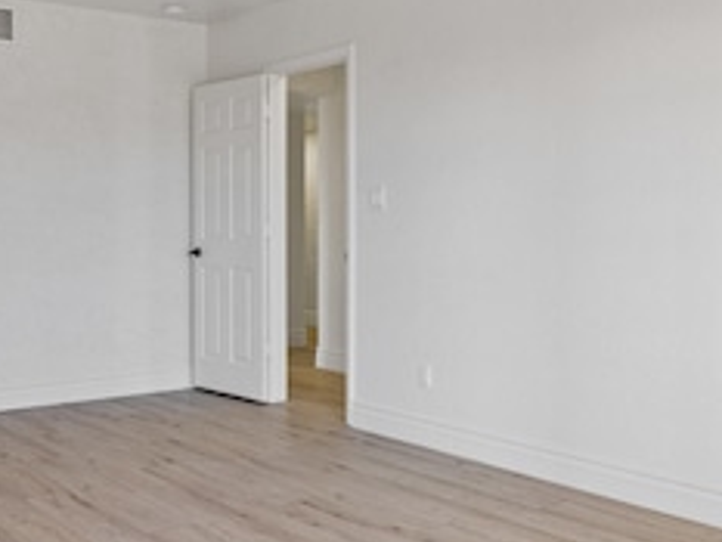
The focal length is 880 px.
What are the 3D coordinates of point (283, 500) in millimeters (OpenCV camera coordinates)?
(-338, 972, 3785)

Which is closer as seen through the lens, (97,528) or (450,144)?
(97,528)

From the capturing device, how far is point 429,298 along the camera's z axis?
466 centimetres

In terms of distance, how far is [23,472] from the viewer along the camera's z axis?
4.17 m

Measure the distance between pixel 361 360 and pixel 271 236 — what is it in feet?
3.65

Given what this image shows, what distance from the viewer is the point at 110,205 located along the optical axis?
5932mm

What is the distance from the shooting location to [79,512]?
359cm

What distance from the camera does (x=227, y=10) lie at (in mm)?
5866

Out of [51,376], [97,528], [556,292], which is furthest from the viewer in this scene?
[51,376]

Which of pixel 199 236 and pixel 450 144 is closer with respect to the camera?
pixel 450 144

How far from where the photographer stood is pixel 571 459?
13.1ft

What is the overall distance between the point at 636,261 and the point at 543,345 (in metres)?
0.62

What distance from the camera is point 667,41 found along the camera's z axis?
3575mm

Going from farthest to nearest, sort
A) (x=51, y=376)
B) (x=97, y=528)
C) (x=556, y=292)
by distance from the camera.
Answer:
(x=51, y=376), (x=556, y=292), (x=97, y=528)

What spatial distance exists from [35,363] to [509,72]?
138 inches

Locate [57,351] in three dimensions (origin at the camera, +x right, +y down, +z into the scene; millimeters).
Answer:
(-2000, 523, 5741)

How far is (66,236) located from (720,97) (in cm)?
408

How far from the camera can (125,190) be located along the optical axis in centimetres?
600

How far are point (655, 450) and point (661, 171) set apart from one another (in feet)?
3.71

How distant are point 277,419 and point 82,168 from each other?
2126 mm

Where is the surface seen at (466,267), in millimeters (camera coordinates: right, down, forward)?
(517, -21, 4447)

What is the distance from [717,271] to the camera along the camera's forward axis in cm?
345

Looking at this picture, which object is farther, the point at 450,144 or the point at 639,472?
the point at 450,144
